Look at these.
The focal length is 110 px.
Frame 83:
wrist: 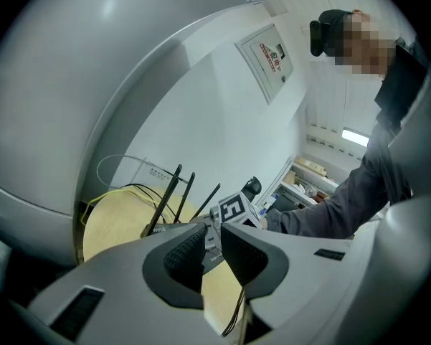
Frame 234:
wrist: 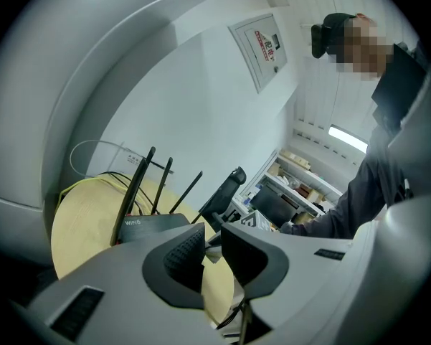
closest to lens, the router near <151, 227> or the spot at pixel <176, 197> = router near <151, 227>
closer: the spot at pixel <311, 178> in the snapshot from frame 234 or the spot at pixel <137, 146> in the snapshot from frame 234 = spot at pixel <137, 146> in the snapshot from frame 234
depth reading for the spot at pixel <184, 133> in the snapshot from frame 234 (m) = 0.537
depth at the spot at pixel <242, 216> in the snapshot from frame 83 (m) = 0.176
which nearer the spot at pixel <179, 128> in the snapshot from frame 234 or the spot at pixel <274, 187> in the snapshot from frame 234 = spot at pixel <179, 128> in the snapshot from frame 234
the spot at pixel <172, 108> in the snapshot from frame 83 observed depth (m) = 0.428
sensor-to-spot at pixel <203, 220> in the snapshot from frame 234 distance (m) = 0.559
